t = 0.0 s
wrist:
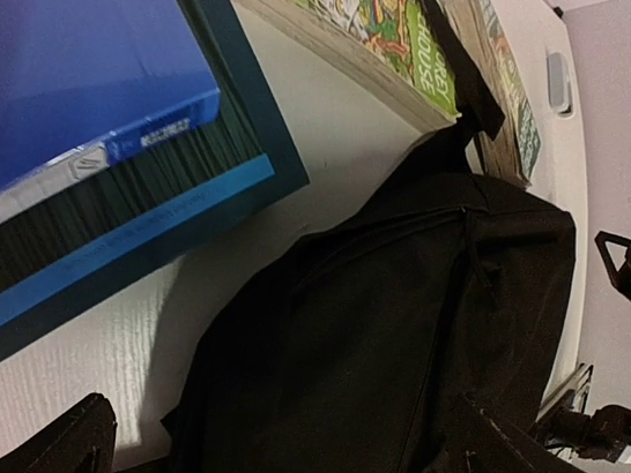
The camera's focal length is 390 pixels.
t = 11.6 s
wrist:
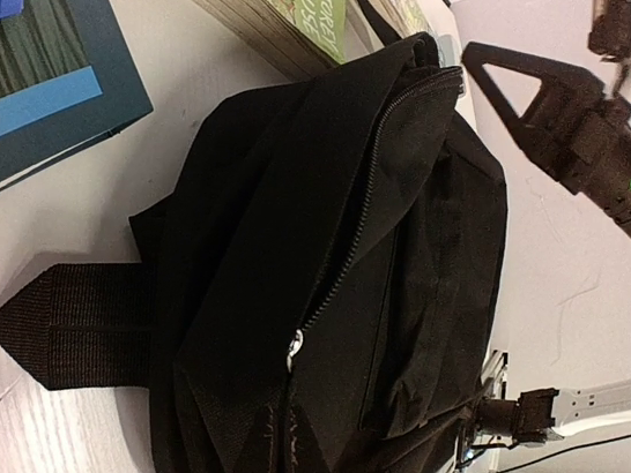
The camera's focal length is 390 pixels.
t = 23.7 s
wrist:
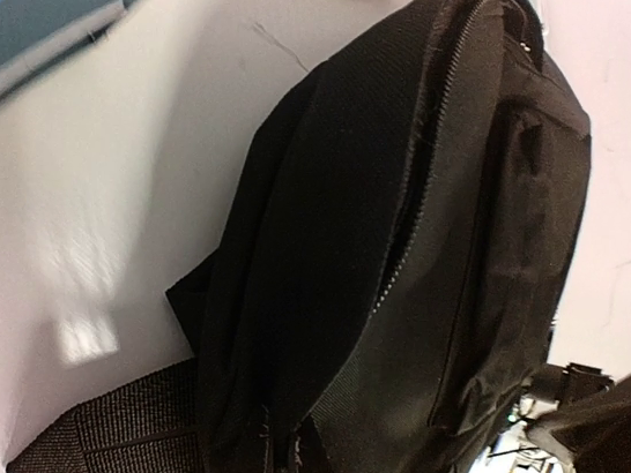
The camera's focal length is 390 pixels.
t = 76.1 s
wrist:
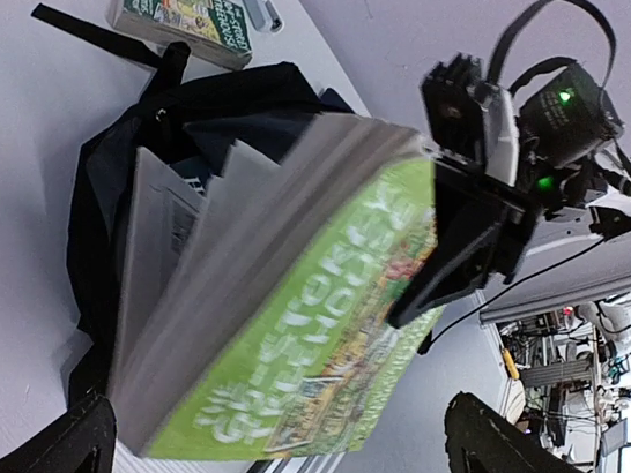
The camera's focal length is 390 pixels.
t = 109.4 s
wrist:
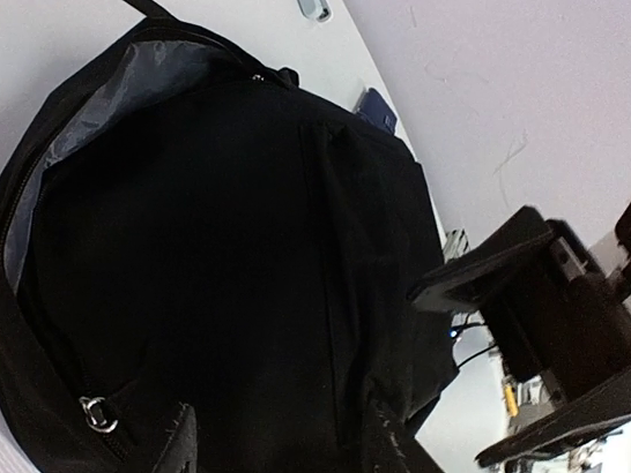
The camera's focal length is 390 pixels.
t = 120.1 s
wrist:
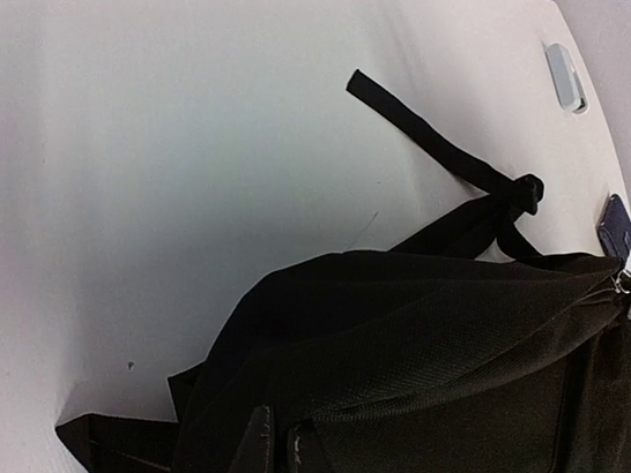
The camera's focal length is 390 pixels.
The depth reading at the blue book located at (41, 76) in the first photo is 10.8 cm.
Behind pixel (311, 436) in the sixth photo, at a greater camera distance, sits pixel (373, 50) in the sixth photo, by 22.3 cm.
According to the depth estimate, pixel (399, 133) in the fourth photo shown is 11.5 cm from the camera.
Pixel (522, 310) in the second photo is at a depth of 69.8 cm.
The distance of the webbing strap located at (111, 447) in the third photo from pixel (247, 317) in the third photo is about 6.0 cm.
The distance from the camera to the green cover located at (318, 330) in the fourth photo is 13.6 cm.
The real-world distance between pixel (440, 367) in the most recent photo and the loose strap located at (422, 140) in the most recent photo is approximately 24.1 cm.
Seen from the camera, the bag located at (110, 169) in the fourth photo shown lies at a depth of 30.4 cm.
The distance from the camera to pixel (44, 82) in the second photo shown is 9.4 cm.
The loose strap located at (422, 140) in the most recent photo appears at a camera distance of 30.6 cm.
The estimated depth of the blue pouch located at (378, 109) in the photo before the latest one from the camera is 62.5 cm.
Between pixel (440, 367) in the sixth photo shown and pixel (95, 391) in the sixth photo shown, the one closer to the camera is pixel (440, 367) in the sixth photo shown.
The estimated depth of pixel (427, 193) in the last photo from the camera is 30.0 cm.
